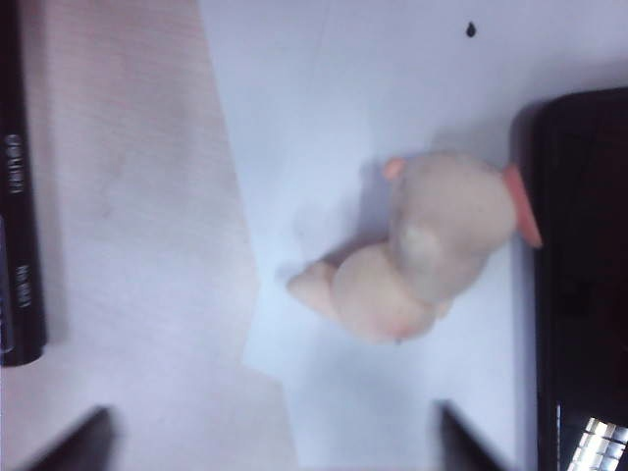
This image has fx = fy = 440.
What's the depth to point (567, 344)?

about 12.4 cm

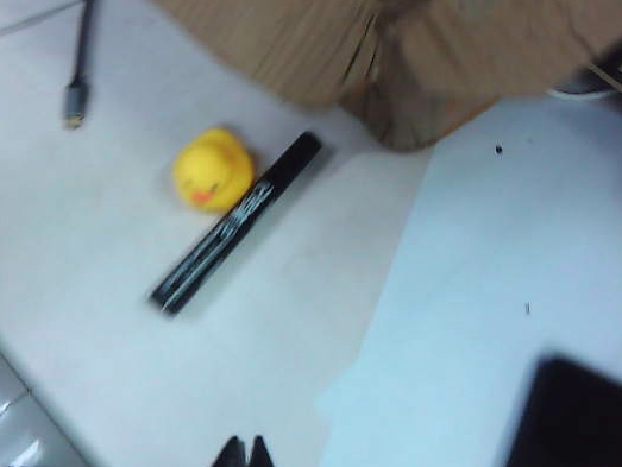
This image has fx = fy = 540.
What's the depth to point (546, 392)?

about 28.1 cm

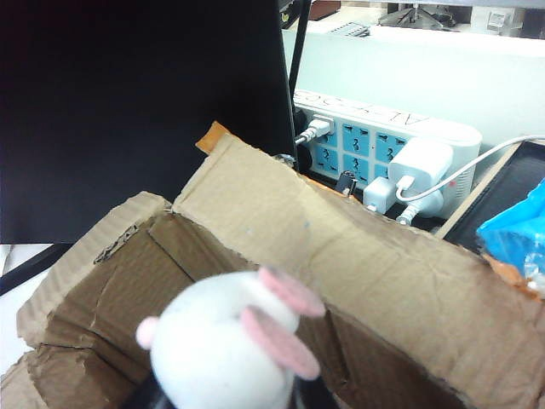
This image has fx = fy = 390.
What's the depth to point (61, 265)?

about 23.2 cm

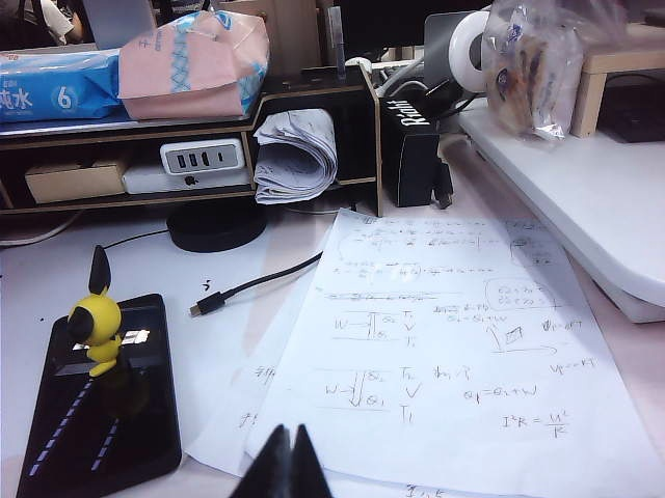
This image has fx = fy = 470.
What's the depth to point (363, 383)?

about 29.8 cm

